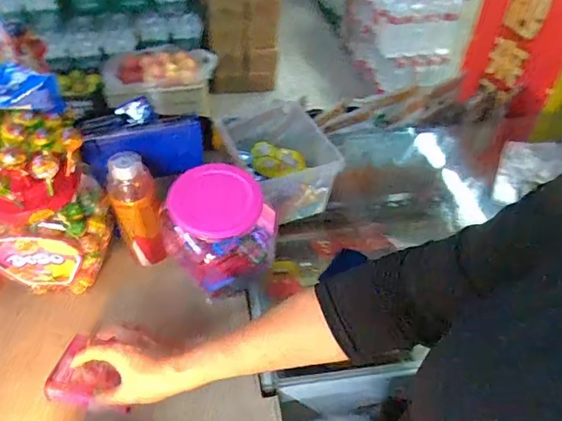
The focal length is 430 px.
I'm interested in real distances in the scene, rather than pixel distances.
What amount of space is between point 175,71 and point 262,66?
1.739 feet

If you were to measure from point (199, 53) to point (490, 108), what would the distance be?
187.4cm

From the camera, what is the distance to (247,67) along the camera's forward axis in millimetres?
2561

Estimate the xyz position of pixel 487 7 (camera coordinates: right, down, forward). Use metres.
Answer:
(0.486, -0.480, 1.042)

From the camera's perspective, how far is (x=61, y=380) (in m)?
0.50

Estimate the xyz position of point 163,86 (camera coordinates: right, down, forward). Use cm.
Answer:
(-64.4, -68.4, 230.5)

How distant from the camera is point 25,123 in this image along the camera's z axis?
1.518 feet

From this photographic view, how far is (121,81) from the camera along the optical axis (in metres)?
2.21

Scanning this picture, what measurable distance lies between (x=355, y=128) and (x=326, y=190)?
27.1 centimetres

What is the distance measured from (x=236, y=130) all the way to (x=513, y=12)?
2.141 feet

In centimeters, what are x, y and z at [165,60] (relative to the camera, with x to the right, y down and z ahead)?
(-66.0, -86.2, 241.0)

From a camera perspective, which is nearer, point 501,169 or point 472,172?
point 501,169

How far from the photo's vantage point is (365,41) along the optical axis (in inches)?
99.20

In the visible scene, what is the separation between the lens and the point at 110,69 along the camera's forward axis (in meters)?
2.20

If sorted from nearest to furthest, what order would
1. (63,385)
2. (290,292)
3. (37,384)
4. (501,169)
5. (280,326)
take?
(280,326) → (63,385) → (37,384) → (290,292) → (501,169)

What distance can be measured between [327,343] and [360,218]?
736 millimetres

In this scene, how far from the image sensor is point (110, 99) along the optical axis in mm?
2332

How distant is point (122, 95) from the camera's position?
89.74 inches

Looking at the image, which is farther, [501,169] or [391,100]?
[391,100]

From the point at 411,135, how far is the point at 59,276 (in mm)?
705

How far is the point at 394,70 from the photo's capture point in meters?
2.39

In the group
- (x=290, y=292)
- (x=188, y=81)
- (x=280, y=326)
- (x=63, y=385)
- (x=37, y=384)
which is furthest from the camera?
(x=188, y=81)

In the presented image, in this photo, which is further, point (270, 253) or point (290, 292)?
point (290, 292)
